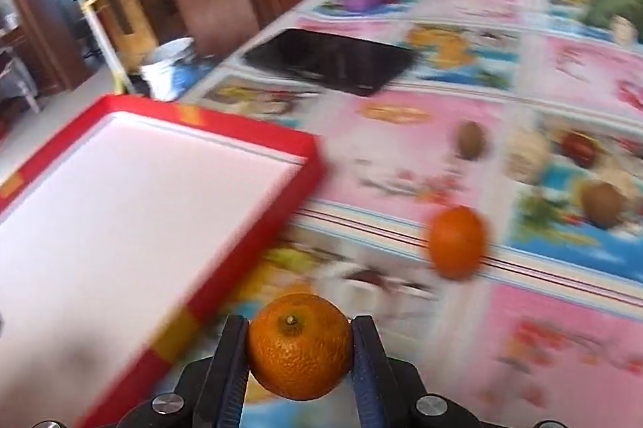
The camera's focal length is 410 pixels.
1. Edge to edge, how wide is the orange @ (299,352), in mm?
Roughly 29 mm.
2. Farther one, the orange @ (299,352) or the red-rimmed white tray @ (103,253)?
The red-rimmed white tray.
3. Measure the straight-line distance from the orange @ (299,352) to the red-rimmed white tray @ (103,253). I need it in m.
Roughly 0.20 m.
